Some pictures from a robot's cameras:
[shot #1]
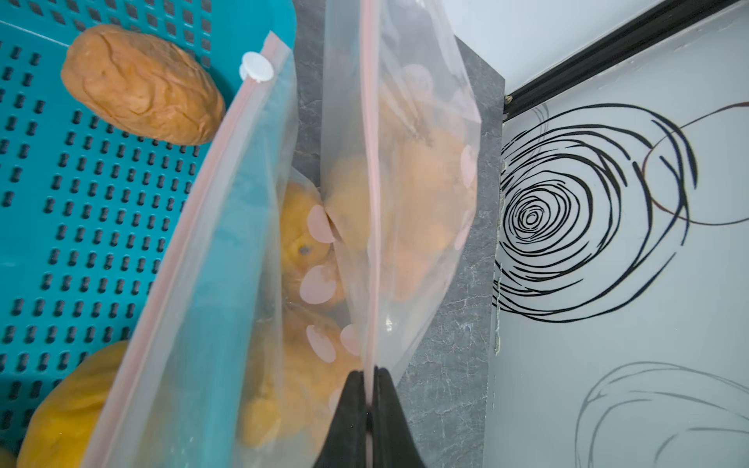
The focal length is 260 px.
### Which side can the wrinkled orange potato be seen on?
left

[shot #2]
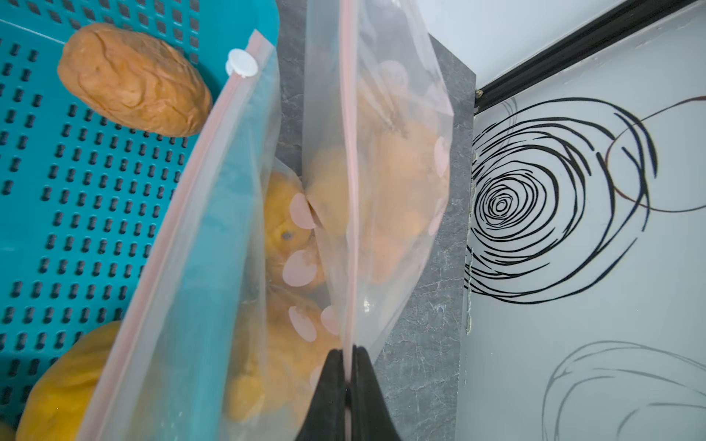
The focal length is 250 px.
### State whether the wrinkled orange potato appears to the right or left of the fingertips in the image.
left

